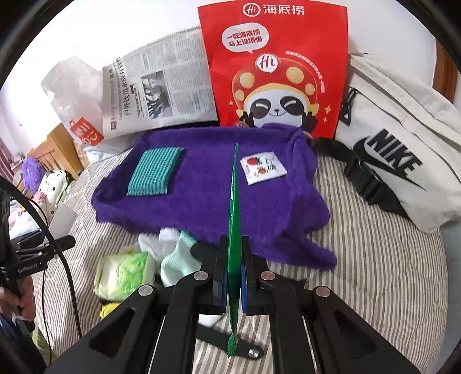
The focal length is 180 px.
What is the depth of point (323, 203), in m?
0.20
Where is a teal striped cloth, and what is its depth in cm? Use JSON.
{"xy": [156, 171], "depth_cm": 29.0}
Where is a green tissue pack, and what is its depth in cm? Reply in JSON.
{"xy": [124, 275], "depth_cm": 15.0}
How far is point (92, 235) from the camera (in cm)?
25.0
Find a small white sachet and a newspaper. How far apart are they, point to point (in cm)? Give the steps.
Small white sachet: at (263, 170), depth ≈ 27.2 cm
Newspaper: at (161, 92), depth ≈ 29.5 cm
Difference in the image plane ≈ 25.8 cm
Depth difference = 29.5 - 27.2 = 2.3 cm
Total distance = √(difference in the image plane² + depth difference²) = √(25.8² + 2.3²) = 25.9 cm
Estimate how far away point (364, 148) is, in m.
0.22
